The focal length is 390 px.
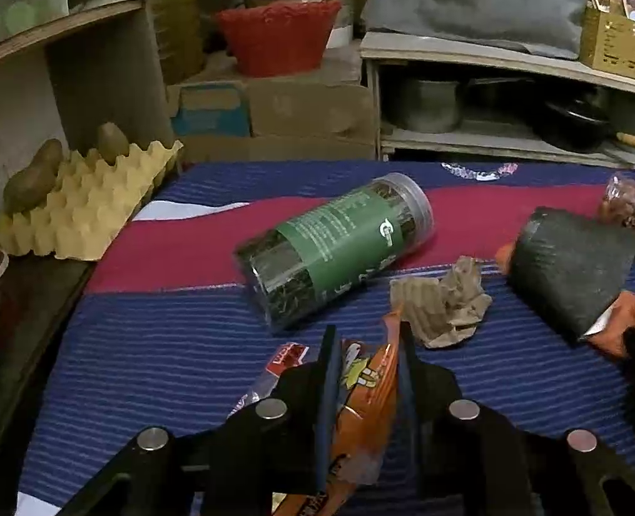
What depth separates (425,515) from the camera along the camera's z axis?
14.4 cm

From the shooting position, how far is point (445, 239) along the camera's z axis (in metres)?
0.28

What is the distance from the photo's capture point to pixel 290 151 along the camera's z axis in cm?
61.6

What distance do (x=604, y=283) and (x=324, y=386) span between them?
18.3 centimetres

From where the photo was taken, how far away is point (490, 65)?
57.3 cm

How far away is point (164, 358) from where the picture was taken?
0.23 metres

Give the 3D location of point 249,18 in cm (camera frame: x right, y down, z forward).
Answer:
(-12.5, -39.1, 54.6)

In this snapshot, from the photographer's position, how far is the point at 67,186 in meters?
0.54

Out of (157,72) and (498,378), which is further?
(157,72)

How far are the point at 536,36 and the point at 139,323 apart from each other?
819mm

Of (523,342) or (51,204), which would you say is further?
(51,204)

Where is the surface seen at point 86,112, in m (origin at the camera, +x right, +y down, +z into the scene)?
(-0.451, -0.265, 0.605)

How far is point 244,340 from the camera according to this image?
0.766 ft

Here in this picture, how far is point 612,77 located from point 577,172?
1.451 feet

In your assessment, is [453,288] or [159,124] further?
[159,124]

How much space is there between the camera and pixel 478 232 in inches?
11.23

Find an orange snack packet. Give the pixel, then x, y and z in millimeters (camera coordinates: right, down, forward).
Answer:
(360, 407), at (12, 43, 106)

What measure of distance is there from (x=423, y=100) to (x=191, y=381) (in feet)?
2.36
